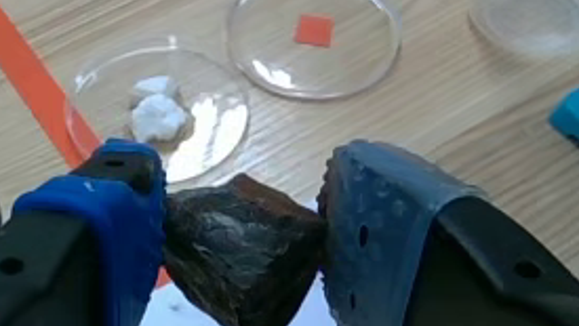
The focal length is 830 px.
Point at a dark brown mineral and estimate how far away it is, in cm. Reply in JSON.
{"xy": [243, 245], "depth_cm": 14.1}
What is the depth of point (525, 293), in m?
0.098
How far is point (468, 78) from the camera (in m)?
0.425
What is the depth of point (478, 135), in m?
0.403
